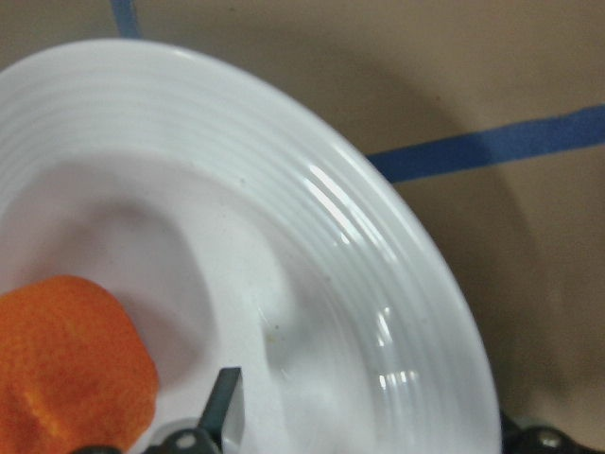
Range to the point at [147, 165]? Its depth is about 5.5 in.
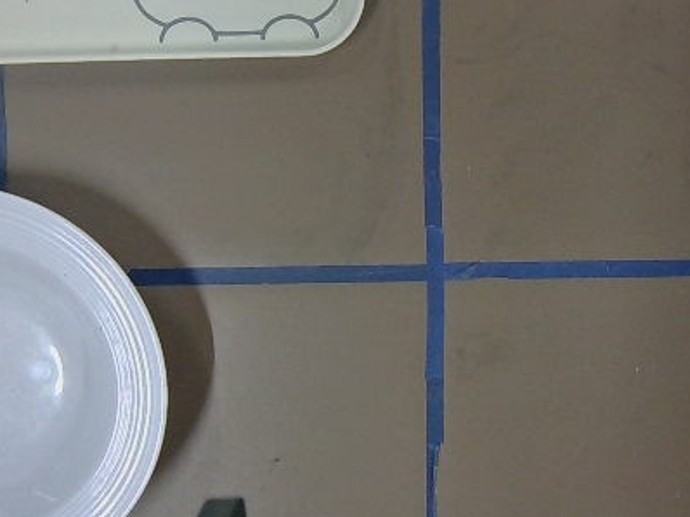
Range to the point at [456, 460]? Its depth is about 18.9 in.
